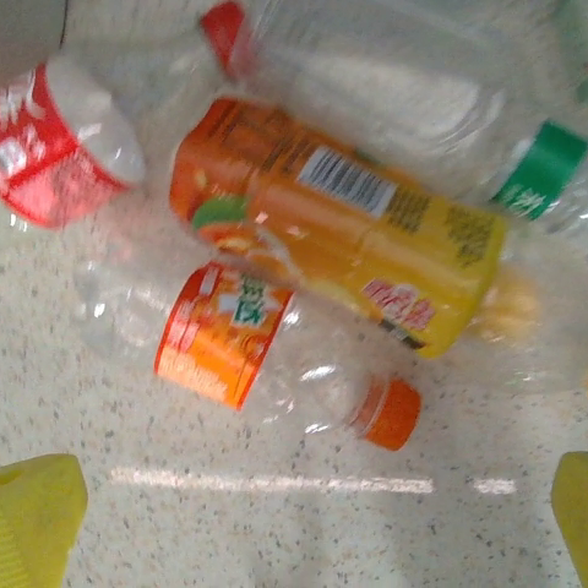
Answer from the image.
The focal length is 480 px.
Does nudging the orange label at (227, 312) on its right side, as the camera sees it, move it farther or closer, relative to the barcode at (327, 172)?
Farther

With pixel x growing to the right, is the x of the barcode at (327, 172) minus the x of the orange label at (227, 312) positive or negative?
Positive

